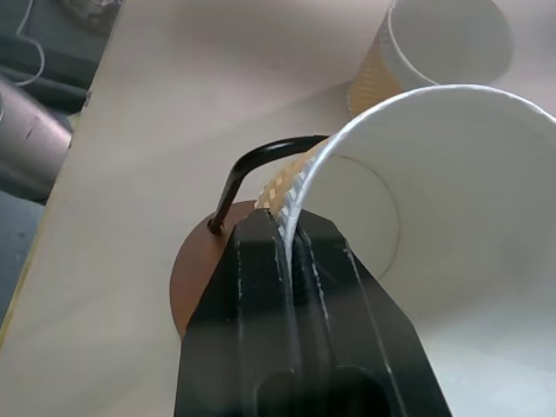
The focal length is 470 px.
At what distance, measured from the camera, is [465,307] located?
0.432 ft

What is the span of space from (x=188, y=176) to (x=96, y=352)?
4.50 inches

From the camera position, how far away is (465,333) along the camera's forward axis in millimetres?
127

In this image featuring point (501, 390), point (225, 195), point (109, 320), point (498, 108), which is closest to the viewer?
point (498, 108)

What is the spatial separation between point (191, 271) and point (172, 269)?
11 mm

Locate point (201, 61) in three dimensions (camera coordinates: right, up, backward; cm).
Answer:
(-5.2, 10.1, -31.2)

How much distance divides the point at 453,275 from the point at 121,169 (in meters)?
0.21

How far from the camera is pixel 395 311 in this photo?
0.07m

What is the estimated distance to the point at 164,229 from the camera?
27.7 centimetres

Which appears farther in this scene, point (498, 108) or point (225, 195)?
point (225, 195)

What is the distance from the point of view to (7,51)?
926mm

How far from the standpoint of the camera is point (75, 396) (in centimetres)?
24.5

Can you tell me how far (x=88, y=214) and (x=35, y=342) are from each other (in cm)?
7.6

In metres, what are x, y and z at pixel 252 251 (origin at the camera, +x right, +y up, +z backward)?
(-0.004, -0.007, -0.074)

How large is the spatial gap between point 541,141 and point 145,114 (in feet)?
0.81

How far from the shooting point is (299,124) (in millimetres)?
316

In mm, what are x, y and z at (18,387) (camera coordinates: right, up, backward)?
(-138, -96, -240)

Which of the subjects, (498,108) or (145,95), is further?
(145,95)

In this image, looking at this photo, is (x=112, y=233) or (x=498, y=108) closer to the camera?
(x=498, y=108)

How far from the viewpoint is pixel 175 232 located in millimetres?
279

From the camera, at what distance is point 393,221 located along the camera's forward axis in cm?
16.2

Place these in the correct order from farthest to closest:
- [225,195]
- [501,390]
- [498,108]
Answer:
[225,195] > [501,390] > [498,108]

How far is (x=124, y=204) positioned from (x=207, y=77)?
4.06 inches
